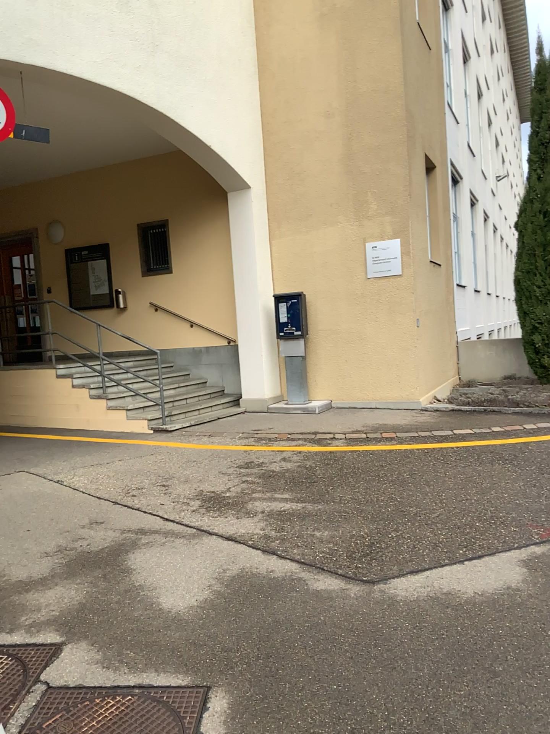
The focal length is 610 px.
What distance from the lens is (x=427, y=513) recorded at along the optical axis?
4.33 metres

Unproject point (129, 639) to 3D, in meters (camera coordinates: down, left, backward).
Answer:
(1.33, 0.69, -2.89)

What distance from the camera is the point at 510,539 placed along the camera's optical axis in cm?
384

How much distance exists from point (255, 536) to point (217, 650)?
4.47 ft

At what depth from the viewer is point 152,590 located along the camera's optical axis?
338 centimetres

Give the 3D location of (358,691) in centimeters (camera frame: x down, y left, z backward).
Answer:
(132, -34, -243)

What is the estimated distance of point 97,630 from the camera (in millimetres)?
2984

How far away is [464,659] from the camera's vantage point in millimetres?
2604

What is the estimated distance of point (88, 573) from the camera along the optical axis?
364 cm

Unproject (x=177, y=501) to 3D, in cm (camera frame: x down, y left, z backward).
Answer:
(113, 76, -484)

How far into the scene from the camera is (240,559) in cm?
375

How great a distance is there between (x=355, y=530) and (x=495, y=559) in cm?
92

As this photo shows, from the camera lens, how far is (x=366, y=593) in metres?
3.25

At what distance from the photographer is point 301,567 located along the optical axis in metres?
3.61
